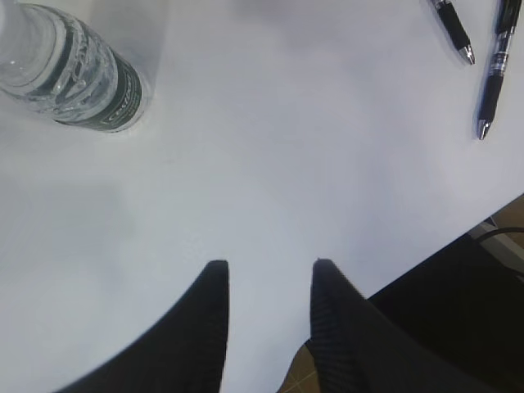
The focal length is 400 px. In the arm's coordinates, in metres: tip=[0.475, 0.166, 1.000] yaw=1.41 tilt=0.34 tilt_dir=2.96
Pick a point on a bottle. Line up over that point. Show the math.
Bottle: pixel (59, 69)
Spot straight below the gripper: (264, 211)
Gap right in the image: about -0.109 m
Gap up in the image: about 0.087 m
Image right, in the arm's axes = (cos(yaw), sin(yaw)) = (cos(1.41), sin(1.41)) = (0.160, 0.987)
Image up, in the arm's axes = (-sin(yaw), cos(yaw)) = (-0.987, 0.160)
Move = gap right * image right + gap up * image up = -0.109 * (0.160, 0.987) + 0.087 * (-0.987, 0.160) = (-0.103, -0.094) m
New position = tip + move = (0.475, 0.166) + (-0.103, -0.094) = (0.372, 0.072) m
Length of the move = sqrt((-0.103)^2 + (-0.094)^2) = 0.139 m
Lined up before the move (within 0.02 m)? 0.139 >= 0.02, so no
